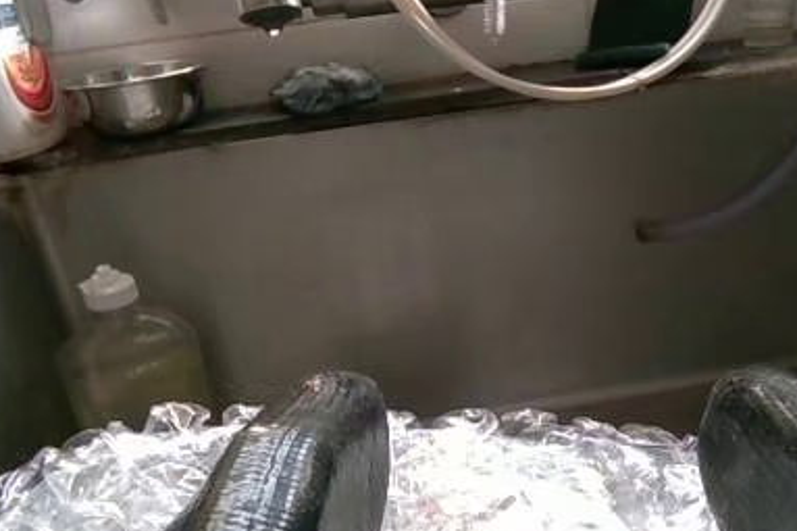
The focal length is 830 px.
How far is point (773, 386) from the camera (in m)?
0.088
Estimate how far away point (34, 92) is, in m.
0.481
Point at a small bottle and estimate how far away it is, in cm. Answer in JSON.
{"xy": [134, 361], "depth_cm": 48.7}
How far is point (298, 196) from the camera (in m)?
0.523
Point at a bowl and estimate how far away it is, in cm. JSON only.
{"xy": [134, 100], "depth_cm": 49.1}
